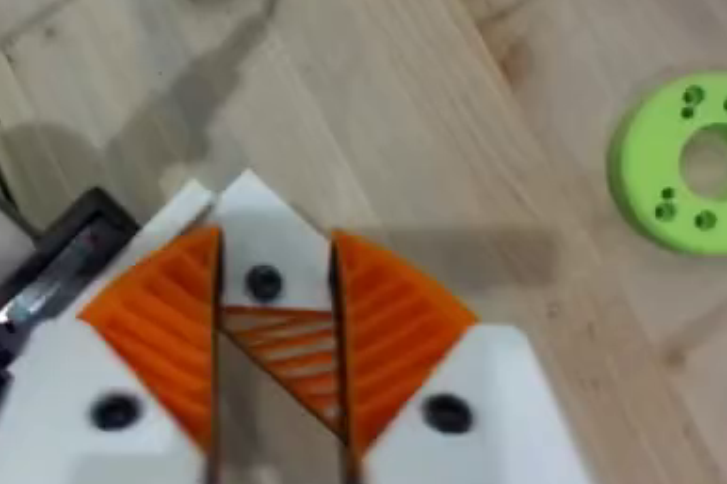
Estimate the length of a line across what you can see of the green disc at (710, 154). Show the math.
Physical size ≈ 8.7 cm
Edges: (710, 72), (710, 253)
Apparent size = 253 - 72 = 181 px
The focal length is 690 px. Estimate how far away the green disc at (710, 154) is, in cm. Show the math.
Distance = focal length × physical size / apparent size = 690 × 8.7 / 181 = 33.2 cm
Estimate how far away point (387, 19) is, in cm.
36.2
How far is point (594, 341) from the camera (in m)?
0.351
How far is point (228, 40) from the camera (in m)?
0.370
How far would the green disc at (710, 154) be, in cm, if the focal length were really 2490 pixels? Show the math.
Distance = focal length × physical size / apparent size = 2490 × 8.7 / 181 = 119.7 cm
